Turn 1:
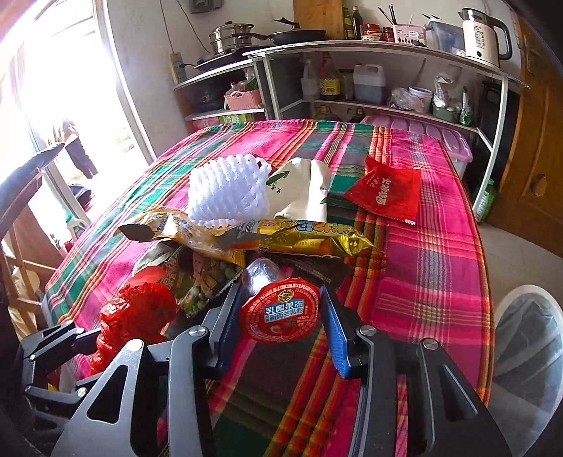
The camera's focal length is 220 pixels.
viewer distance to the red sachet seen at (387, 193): 20.7 centimeters.
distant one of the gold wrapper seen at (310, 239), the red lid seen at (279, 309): The gold wrapper.
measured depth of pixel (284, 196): 21.5 centimeters.
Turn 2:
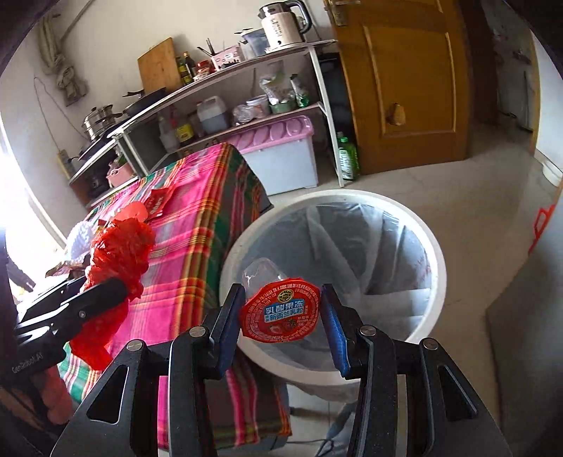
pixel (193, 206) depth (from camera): 29.1 centimeters.
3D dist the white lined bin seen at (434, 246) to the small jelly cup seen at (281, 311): 17.8 centimeters.
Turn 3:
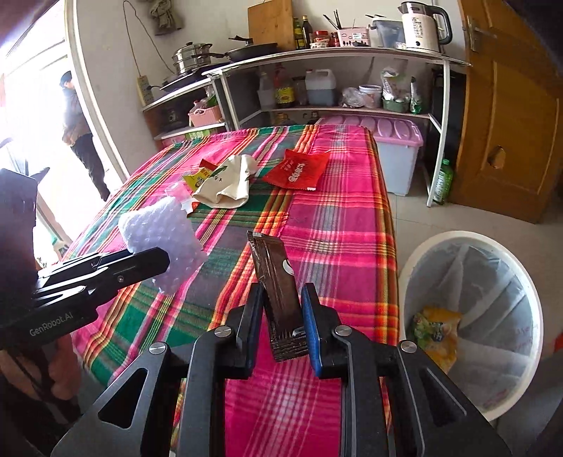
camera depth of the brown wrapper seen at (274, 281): 12.4 centimeters.
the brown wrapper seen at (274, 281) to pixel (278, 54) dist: 91.4 centimeters.
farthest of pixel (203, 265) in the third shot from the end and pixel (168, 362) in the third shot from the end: Pixel (203, 265) in the third shot from the end.
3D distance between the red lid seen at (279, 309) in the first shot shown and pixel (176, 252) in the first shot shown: 9.6 centimeters.
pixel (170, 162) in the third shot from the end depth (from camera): 39.7 centimeters.
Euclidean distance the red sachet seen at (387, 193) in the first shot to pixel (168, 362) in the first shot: 23.1 centimeters.
